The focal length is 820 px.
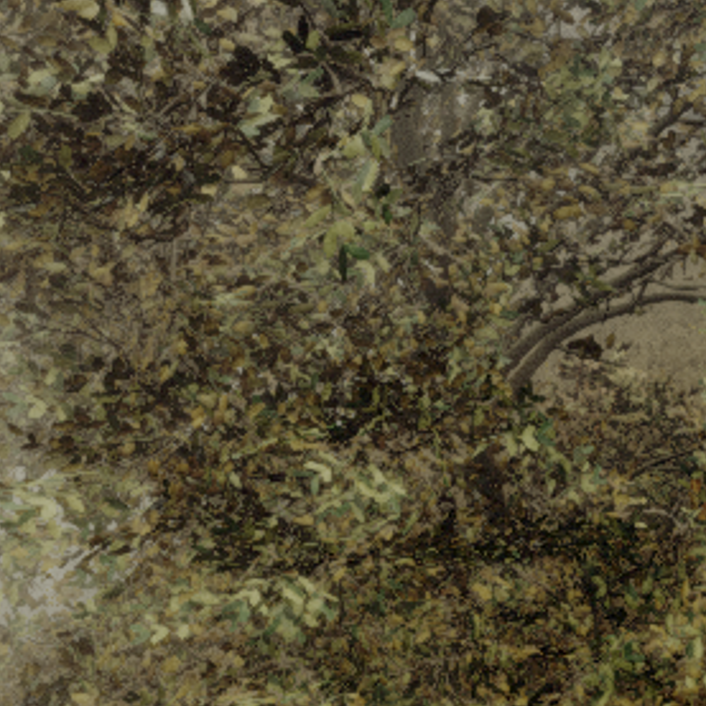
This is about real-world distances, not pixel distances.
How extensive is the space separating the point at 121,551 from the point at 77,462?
626 millimetres

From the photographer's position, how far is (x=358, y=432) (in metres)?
5.40

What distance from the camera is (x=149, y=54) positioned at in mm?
4153

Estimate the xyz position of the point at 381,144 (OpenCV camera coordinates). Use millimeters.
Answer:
(128, -861, 3356)

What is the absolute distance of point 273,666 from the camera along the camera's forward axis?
6.03 m

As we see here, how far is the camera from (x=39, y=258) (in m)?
5.27

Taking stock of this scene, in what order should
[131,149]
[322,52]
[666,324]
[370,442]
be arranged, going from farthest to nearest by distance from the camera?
[666,324] → [370,442] → [131,149] → [322,52]

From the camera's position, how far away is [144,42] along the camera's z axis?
4127mm

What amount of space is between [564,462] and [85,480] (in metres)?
4.47

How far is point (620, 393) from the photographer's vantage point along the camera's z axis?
1312 centimetres

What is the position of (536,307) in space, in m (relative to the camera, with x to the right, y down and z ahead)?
(1.84, -0.45, 7.96)

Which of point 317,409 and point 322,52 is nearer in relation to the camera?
point 322,52

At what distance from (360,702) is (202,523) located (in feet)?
5.44

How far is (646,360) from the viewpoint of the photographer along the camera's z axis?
1866cm

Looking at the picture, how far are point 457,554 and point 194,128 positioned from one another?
3290mm

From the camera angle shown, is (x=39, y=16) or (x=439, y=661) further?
(x=439, y=661)

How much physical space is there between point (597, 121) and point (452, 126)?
190cm

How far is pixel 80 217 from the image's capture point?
4.95 meters

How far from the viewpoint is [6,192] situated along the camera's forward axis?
423 cm

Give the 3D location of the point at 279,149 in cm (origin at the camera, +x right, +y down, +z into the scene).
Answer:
(-42, -122, 490)

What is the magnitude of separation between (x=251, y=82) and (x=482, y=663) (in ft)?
16.8

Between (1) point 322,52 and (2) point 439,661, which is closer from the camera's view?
(1) point 322,52

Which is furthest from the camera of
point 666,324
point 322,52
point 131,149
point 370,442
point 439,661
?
point 666,324
